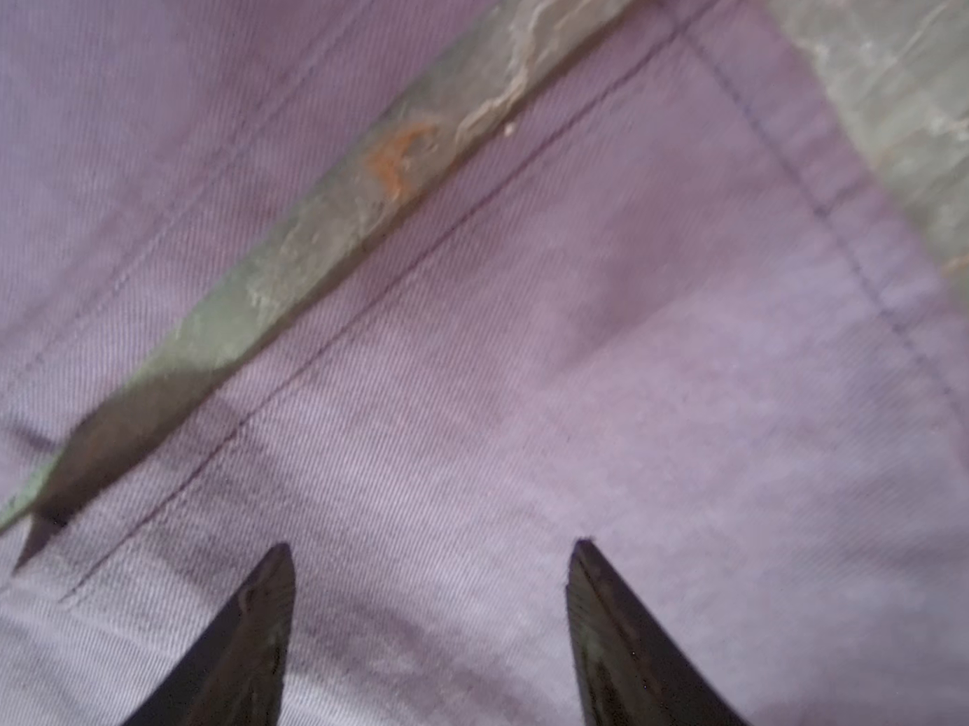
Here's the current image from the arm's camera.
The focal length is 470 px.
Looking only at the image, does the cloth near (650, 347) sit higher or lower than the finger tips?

higher

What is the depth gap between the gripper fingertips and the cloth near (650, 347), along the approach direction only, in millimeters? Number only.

43

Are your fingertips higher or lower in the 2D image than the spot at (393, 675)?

higher

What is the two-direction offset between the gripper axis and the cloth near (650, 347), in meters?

0.057 right, then 0.025 up

